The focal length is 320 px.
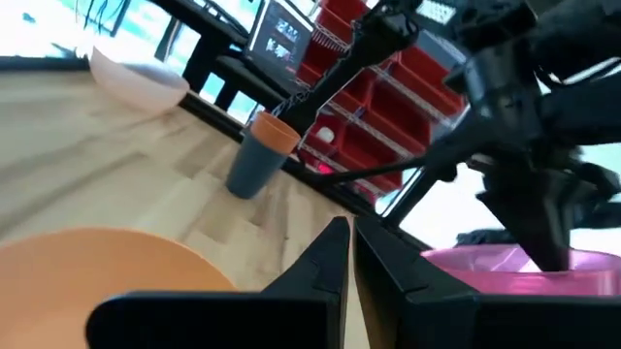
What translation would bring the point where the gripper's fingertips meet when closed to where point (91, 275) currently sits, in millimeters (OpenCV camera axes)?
(-167, 50, 110)

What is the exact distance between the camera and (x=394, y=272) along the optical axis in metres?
0.07

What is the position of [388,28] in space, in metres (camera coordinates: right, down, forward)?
(0.127, -0.253, 0.528)

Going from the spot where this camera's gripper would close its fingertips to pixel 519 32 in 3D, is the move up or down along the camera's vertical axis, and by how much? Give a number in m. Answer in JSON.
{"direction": "up", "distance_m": 0.152}

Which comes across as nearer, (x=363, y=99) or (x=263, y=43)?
(x=263, y=43)

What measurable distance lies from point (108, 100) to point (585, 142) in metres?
0.63

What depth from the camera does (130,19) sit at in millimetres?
3132

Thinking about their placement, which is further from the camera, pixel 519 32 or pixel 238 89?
pixel 238 89

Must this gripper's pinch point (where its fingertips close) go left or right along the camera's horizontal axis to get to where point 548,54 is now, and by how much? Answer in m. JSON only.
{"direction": "right", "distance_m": 0.185}

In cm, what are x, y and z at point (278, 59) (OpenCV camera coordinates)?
(-14.5, -50.1, 132.4)

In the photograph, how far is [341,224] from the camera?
95 mm

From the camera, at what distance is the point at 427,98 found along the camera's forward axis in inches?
89.92

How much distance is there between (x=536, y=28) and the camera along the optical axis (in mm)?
268

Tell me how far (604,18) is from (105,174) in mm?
493

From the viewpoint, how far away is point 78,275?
213 millimetres

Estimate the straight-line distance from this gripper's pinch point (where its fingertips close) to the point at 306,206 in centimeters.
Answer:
55.6

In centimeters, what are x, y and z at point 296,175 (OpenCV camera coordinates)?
(-4.2, -0.6, 78.4)

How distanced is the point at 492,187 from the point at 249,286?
10.56 inches

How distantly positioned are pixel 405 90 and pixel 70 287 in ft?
7.71

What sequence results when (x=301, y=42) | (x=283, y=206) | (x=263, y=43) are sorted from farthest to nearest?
(x=301, y=42)
(x=263, y=43)
(x=283, y=206)

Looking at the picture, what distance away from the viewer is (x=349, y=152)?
2.32m

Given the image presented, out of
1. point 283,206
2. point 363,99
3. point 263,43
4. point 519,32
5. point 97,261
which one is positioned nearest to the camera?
point 97,261

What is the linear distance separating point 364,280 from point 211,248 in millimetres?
330

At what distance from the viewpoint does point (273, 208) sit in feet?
1.83

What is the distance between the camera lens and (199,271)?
9.76 inches

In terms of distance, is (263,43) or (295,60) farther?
(295,60)

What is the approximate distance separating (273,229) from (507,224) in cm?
33.4
